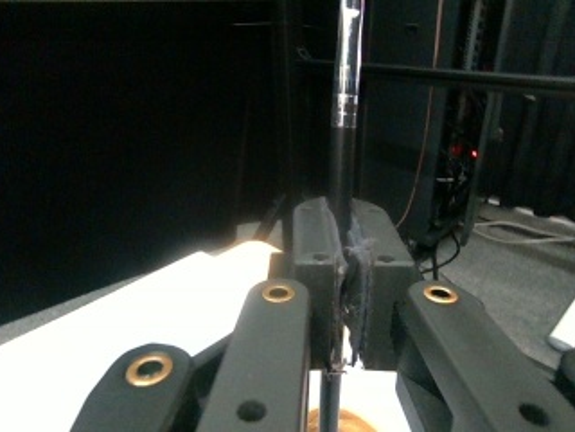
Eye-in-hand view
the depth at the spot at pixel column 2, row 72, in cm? 65.0 cm.
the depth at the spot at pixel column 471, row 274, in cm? 154.7 cm.
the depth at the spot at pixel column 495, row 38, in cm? 132.8 cm.
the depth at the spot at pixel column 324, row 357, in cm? 8.3 cm.
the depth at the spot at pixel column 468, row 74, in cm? 88.0 cm.
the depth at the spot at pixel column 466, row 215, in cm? 158.2 cm.
